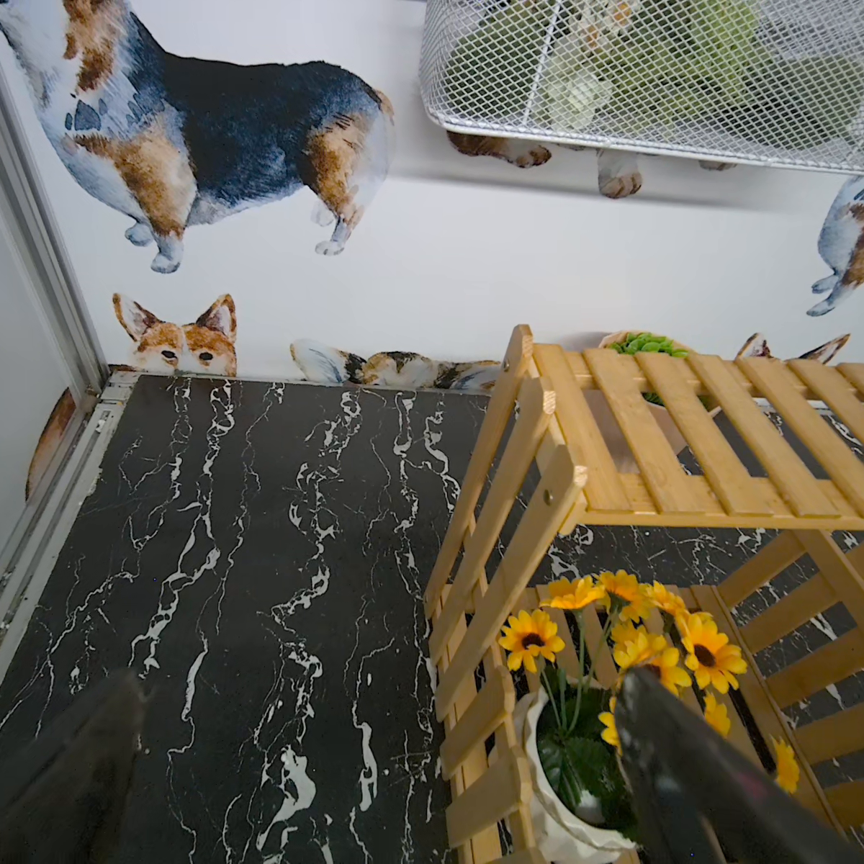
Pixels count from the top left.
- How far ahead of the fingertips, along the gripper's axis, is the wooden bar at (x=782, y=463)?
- About 121 millimetres, forward only.
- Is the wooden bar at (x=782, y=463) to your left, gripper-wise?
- Nope.
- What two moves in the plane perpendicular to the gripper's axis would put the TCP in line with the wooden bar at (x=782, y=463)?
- Go 178 millimetres to the right and 24 millimetres down.
